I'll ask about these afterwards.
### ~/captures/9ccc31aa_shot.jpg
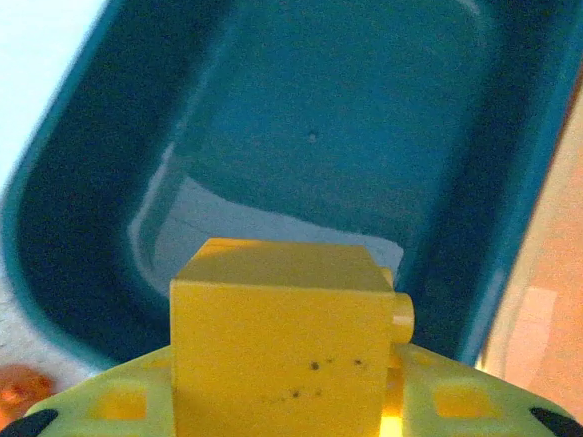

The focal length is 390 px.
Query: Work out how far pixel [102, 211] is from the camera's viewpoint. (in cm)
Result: The depth is 17.2 centimetres.
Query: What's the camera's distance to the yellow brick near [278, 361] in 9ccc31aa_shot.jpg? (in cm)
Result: Close to 6.4 centimetres.
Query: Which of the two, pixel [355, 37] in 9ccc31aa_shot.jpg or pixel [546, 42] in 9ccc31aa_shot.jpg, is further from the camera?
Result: Pixel [355, 37] in 9ccc31aa_shot.jpg, it's more distant.
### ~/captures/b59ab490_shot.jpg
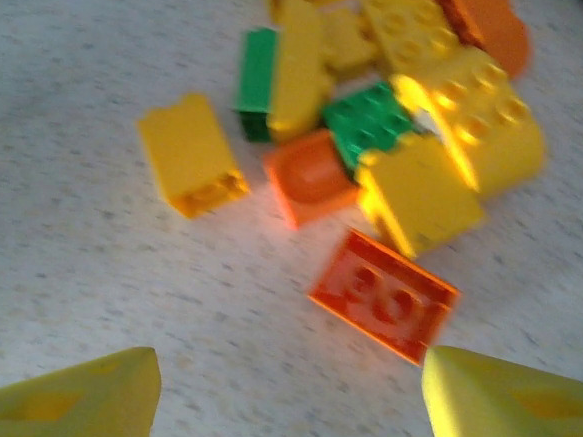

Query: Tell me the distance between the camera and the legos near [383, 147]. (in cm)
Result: It's roughly 16.2 centimetres from the lens.
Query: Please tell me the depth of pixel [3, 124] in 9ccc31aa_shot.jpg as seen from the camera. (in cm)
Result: I'd say 20.7 centimetres.
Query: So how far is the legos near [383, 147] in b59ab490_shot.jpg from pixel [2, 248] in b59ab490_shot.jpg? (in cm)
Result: That's roughly 18.1 centimetres.
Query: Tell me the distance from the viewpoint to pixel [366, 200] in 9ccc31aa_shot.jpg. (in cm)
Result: Roughly 19.1 centimetres from the viewpoint.
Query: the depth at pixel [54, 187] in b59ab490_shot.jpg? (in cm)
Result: The depth is 18.8 centimetres.
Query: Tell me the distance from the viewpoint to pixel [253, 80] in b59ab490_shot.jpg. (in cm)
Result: Roughly 16.2 centimetres.
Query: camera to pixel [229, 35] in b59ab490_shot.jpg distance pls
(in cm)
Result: Close to 20.5 centimetres.
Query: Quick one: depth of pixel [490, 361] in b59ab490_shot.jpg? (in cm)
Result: 8.0 centimetres, roughly.
